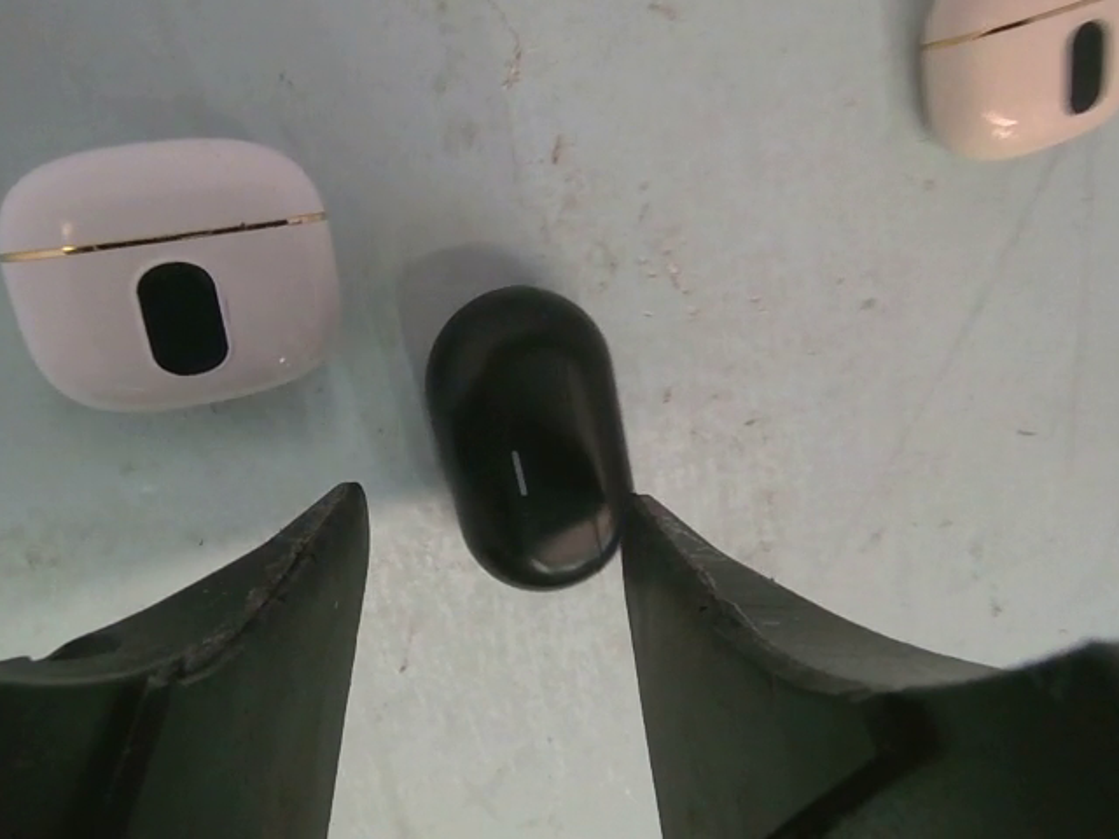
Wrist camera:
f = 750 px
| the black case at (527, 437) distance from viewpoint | 0.15 metres |
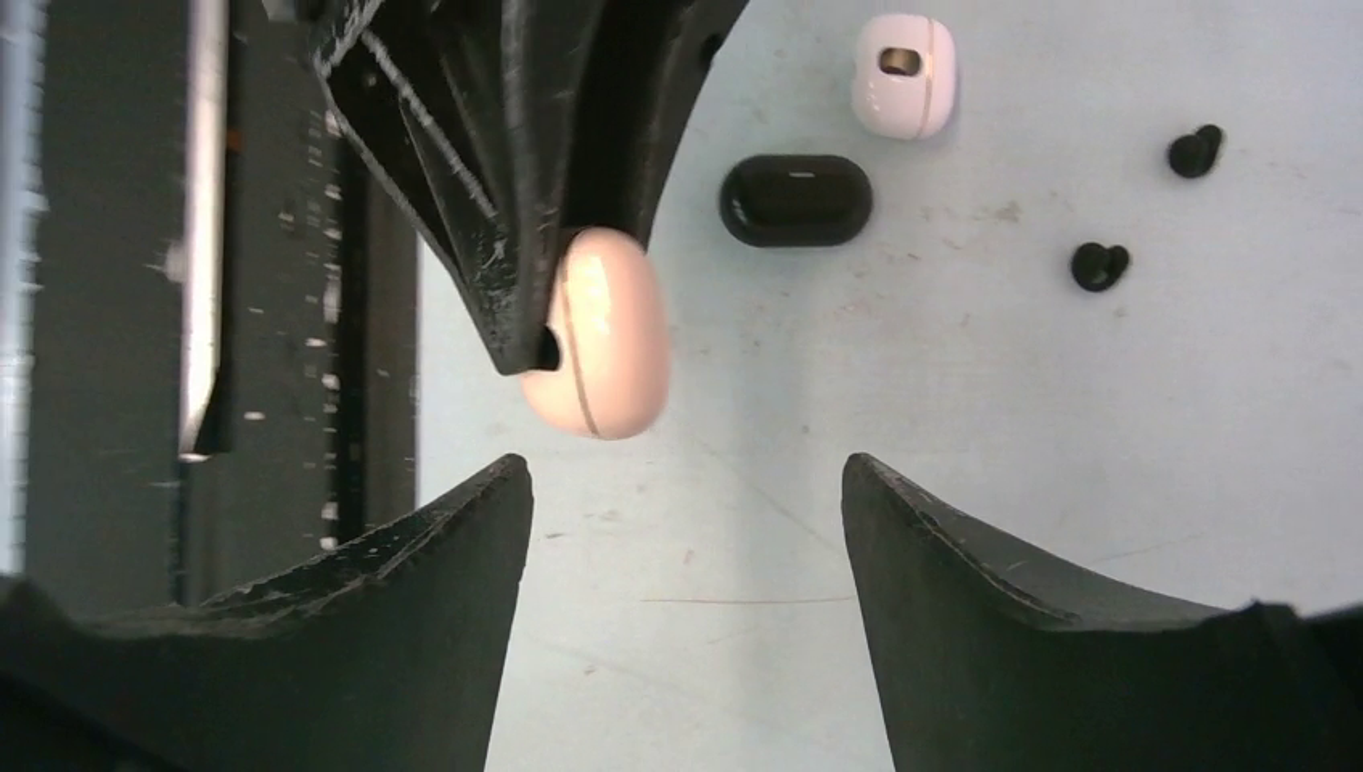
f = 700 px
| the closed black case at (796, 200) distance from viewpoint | 0.29 metres |
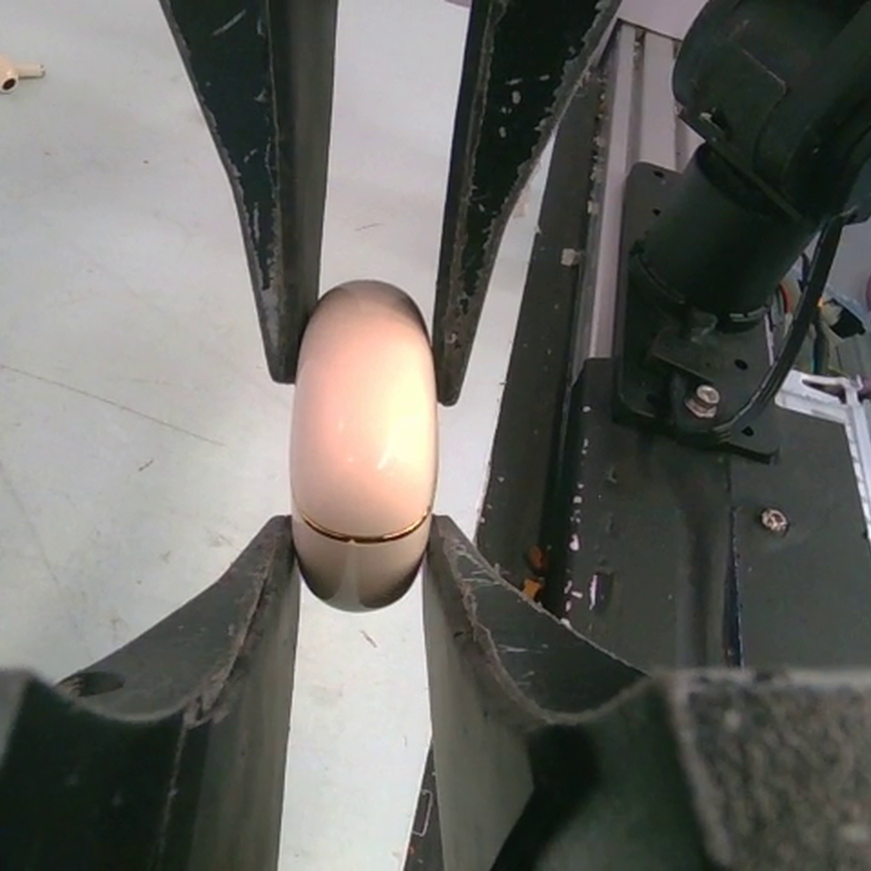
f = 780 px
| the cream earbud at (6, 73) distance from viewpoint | 0.38 metres |
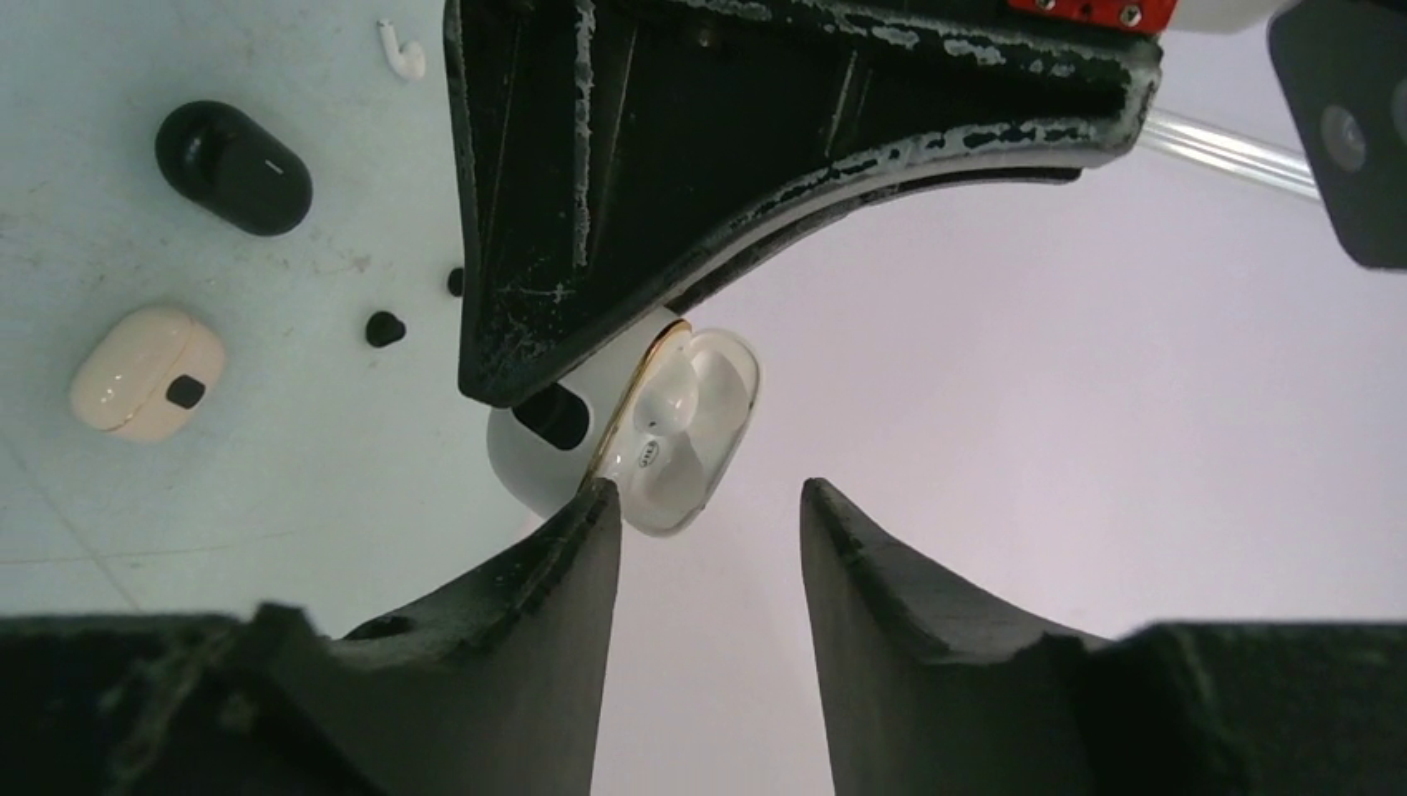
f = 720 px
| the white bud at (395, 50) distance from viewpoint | 0.35 metres |
